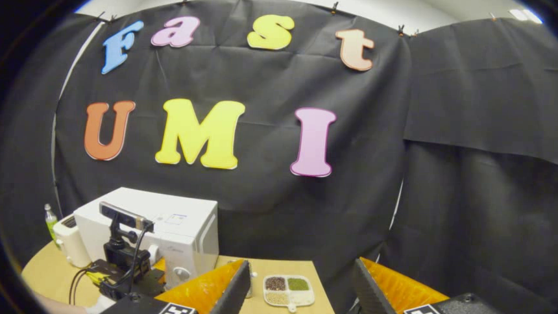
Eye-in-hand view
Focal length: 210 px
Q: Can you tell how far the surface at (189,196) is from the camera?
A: Roughly 81.2 cm from the viewpoint.
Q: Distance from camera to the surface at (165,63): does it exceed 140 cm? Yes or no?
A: No
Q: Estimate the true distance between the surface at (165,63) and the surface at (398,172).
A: It's about 123.4 cm.
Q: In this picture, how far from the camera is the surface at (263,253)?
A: The camera is 83.0 cm from the surface at (263,253).
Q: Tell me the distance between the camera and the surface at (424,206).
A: Depth: 67.8 cm.
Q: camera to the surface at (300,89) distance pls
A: Around 84.2 cm.
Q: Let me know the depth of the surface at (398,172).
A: That's 85.7 cm.
